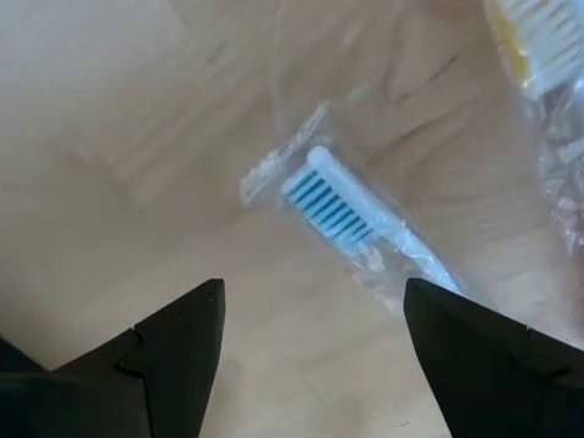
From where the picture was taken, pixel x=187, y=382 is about 7.5 cm away.
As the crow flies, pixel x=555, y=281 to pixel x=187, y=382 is 12.7 cm.
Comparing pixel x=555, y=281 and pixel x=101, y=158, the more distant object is pixel x=555, y=281.
